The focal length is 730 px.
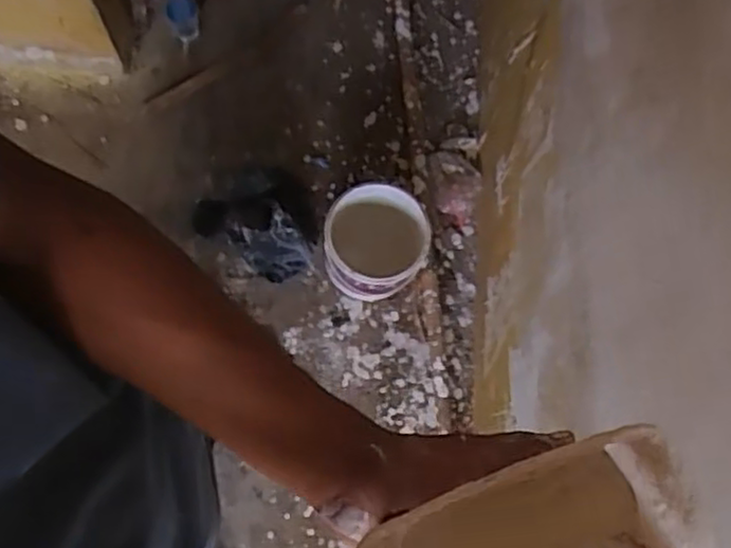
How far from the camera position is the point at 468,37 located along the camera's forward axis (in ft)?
5.001

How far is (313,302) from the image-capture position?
1.387 meters

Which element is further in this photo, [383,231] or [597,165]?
[383,231]

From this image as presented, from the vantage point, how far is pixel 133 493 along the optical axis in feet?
1.382

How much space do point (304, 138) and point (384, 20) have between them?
0.306 m

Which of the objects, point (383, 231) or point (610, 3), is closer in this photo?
point (610, 3)

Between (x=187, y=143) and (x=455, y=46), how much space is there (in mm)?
590

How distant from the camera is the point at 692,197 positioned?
63.6cm

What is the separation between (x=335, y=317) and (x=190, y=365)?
999mm

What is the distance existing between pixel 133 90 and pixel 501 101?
71.9 cm

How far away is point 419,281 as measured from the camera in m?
1.376

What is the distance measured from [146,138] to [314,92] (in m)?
0.349

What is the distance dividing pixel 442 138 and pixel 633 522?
3.748ft

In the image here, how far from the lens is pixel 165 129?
143.4 centimetres

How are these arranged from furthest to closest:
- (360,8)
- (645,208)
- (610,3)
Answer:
(360,8), (610,3), (645,208)

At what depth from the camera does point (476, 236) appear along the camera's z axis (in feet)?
4.691

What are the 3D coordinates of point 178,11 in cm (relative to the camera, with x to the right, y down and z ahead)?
(-37.4, -52.5, 143.8)

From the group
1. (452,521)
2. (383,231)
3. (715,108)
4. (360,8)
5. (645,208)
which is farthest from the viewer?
(360,8)

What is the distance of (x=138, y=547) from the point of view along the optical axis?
41.6 centimetres

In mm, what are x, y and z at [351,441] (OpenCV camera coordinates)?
(-8, 94, 408)

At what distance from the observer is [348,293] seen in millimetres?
1391

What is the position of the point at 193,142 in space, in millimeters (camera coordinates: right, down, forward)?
(-343, -262, 1431)
